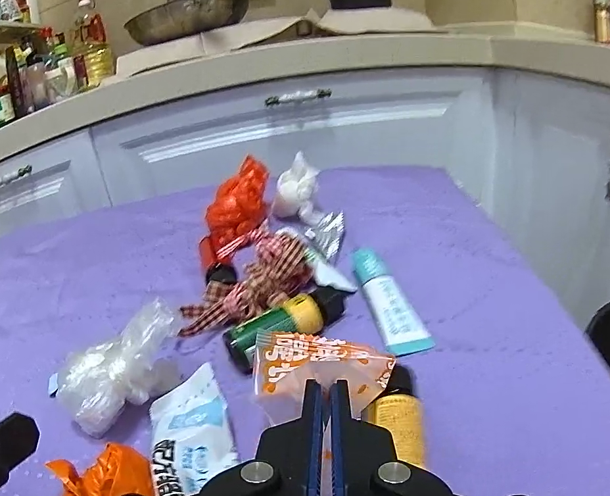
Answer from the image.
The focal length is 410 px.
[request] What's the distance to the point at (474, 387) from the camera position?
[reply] 17.3 centimeters
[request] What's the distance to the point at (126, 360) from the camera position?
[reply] 17.2 centimeters
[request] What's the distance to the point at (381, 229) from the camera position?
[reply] 33.1 centimeters
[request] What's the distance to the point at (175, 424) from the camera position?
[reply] 16.1 centimeters
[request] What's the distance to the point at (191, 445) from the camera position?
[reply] 14.6 centimeters
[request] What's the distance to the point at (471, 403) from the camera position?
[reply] 16.4 centimeters
